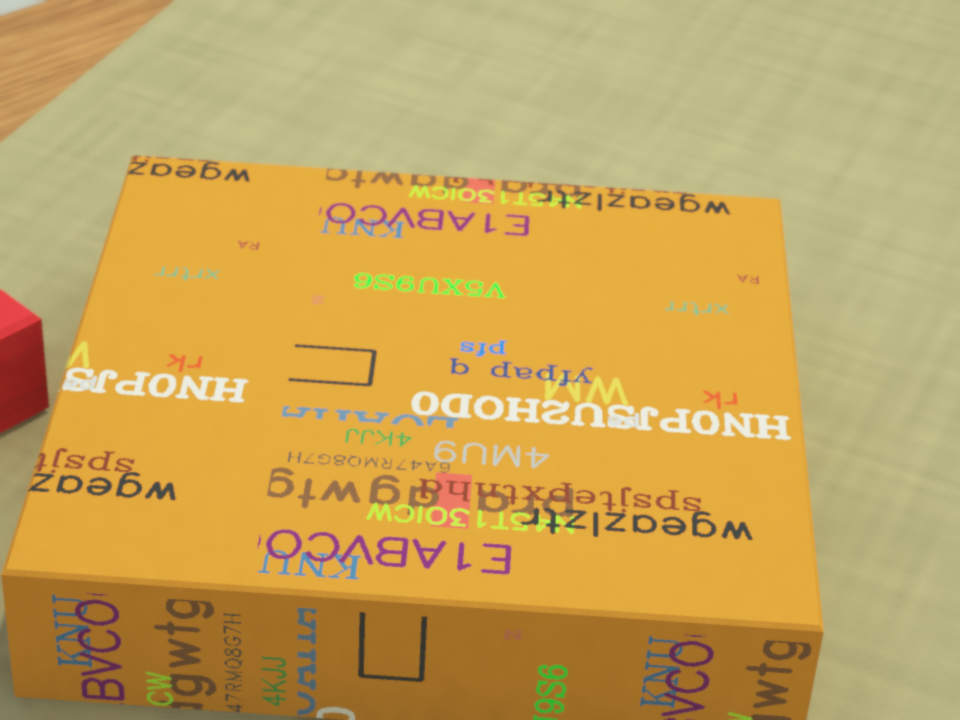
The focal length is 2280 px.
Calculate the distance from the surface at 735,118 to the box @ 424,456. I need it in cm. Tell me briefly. Roughly 19.7 centimeters in a straight line.
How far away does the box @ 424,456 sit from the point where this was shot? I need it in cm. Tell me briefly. Roughly 42.9 centimeters.
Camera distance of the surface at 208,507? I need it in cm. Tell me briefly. The depth is 41.5 centimeters.
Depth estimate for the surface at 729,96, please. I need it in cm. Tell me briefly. Approximately 60.0 centimeters.
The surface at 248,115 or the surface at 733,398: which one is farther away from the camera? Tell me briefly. My answer is the surface at 248,115.
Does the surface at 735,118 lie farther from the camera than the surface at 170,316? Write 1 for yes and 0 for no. 1
